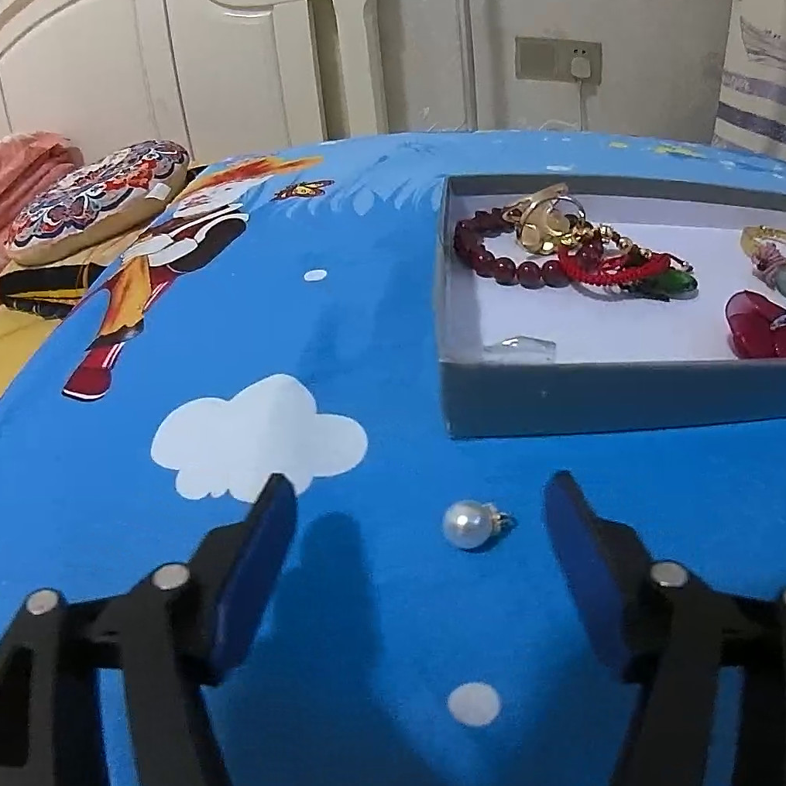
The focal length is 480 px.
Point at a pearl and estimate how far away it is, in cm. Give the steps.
Pixel: (471, 523)
Edge pixels: (450, 543), (489, 504)
Apparent size = sqrt((489 - 450)^2 + (543 - 504)^2) = 55 px
Physical size: about 1.5 cm
Depth = focal length * physical size / apparent size = 480 * 1.5 / 55 = 13.1 cm
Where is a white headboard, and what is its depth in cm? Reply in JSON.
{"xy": [136, 36], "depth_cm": 72.1}
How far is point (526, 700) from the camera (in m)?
0.091
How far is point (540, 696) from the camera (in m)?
0.091
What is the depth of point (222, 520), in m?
0.137
